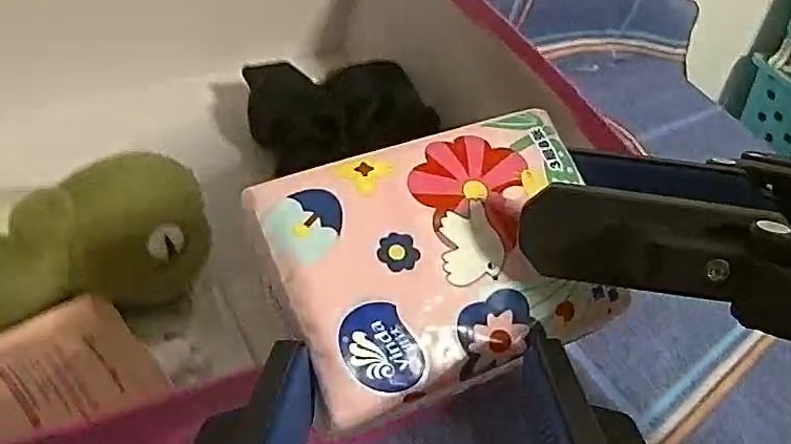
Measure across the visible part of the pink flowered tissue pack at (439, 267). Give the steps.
True size ≈ 5.2 cm
Opposite edges: (395, 145), (481, 379)
Apparent size = √((481 - 395)² + (379 - 145)²) = 249 px
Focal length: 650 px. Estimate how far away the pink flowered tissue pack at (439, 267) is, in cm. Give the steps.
Distance from the camera = focal length × true size / apparent size = 650 × 5.2 / 249 = 13.6 cm
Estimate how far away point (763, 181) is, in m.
0.15
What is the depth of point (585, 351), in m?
0.30
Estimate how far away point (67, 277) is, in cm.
21.1
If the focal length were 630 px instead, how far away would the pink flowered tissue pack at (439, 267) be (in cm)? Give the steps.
Distance from the camera = focal length × true size / apparent size = 630 × 5.2 / 249 = 13.2 cm
